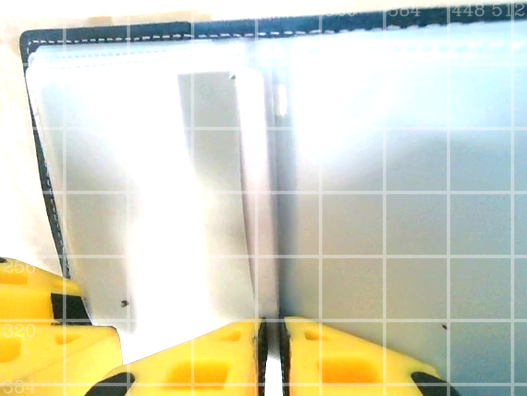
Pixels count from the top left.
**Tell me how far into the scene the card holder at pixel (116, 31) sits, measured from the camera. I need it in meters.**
0.087

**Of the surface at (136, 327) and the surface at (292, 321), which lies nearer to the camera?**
surface at (292, 321)

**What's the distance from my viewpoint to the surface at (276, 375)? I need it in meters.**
0.095

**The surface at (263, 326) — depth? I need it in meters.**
0.087

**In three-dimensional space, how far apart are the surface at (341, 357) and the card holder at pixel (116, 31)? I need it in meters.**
0.089

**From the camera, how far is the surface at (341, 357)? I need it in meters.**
0.070

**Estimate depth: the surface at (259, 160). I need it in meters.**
0.079

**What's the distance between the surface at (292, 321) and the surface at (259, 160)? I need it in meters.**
0.038

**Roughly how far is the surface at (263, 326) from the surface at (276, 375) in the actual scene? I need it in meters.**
0.018

